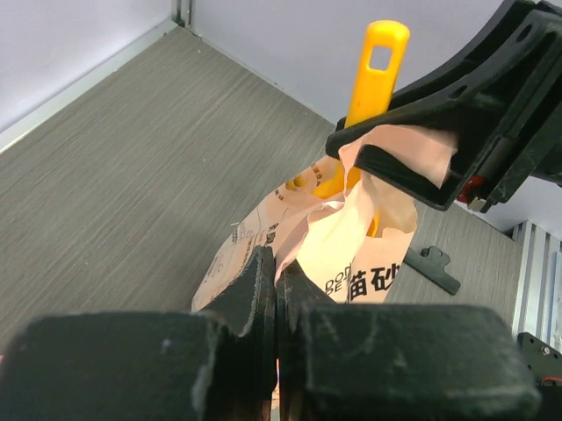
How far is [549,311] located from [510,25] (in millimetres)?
532

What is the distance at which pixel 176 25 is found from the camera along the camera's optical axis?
1.956 feet

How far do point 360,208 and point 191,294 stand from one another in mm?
269

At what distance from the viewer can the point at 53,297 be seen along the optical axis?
36.3 cm

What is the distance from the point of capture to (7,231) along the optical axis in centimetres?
37.9

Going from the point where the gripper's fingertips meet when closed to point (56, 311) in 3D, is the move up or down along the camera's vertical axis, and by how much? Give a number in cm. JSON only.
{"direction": "down", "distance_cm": 8.7}

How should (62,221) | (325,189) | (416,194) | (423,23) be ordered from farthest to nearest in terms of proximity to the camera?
(423,23), (62,221), (325,189), (416,194)

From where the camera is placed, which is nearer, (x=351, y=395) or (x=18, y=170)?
(x=351, y=395)

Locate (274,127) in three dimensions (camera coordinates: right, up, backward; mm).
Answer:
(-12, 135, -549)

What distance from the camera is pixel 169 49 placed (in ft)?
1.84

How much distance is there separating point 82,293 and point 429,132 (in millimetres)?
376

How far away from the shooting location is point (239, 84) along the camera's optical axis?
0.57 metres

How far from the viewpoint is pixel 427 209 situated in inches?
22.11

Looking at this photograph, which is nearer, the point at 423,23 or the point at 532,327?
the point at 423,23

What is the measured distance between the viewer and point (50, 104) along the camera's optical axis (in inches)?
18.35

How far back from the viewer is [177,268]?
0.41 m

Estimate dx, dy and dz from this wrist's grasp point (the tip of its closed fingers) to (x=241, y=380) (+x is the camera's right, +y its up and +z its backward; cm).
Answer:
(-0.3, -0.9, 9.4)

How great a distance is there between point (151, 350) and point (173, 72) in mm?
583

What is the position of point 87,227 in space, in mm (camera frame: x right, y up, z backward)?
(-229, -18, -404)

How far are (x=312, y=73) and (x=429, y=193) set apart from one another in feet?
1.49

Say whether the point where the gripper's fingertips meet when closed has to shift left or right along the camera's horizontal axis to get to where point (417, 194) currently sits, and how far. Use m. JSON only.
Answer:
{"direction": "right", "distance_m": 0.084}

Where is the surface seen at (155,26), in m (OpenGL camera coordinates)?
(-0.215, 0.317, -0.583)

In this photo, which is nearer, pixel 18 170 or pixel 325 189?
pixel 325 189

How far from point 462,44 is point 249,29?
0.34 m

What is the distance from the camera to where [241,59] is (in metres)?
0.62

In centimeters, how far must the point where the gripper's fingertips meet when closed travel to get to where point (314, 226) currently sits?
3.1

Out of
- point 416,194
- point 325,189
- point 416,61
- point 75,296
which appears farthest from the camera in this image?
point 416,61
